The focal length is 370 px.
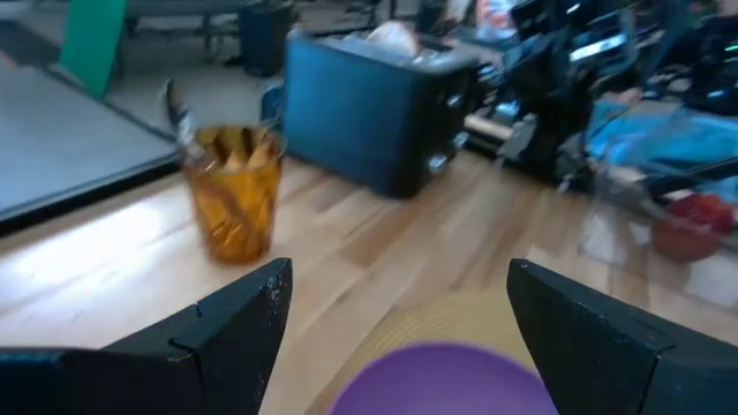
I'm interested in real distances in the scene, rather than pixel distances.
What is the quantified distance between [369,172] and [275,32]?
3.41m

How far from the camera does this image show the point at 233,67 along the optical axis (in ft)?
11.97

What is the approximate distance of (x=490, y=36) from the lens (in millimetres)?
1840

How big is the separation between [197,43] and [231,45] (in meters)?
0.42

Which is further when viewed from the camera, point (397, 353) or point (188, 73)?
point (188, 73)

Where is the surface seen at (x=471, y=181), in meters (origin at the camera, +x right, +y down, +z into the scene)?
(0.157, -0.047, 0.590)

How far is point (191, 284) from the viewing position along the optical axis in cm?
33.8

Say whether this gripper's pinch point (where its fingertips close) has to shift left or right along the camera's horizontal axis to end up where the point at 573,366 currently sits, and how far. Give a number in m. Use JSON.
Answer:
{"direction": "right", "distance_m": 0.032}

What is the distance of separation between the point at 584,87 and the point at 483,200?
0.21 meters

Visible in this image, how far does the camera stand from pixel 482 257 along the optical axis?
43.4cm

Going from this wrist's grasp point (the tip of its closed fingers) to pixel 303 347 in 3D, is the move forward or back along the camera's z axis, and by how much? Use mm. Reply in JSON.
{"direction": "forward", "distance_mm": 193}

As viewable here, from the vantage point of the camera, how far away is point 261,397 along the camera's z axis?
8.7cm

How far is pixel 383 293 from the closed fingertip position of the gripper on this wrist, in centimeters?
26.1

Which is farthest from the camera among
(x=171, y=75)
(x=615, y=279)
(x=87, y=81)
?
(x=171, y=75)

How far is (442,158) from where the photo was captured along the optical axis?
0.52 m

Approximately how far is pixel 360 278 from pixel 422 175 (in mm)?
187

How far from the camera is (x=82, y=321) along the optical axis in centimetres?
29.2

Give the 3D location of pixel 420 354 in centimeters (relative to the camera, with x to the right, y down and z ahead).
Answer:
(3.6, 10.7, 27.8)

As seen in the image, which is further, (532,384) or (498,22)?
(498,22)

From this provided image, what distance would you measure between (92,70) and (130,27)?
46.24 inches

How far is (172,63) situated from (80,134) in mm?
1541

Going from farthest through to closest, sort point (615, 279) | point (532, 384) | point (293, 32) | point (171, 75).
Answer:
point (171, 75) → point (293, 32) → point (615, 279) → point (532, 384)

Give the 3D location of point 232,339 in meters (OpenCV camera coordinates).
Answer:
(-0.026, 0.024, 0.070)

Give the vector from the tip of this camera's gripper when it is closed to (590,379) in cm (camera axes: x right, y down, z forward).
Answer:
(3.3, 1.4, -3.7)

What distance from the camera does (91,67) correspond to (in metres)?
2.81

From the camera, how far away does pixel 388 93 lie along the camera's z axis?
435mm

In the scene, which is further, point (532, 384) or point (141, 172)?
point (141, 172)
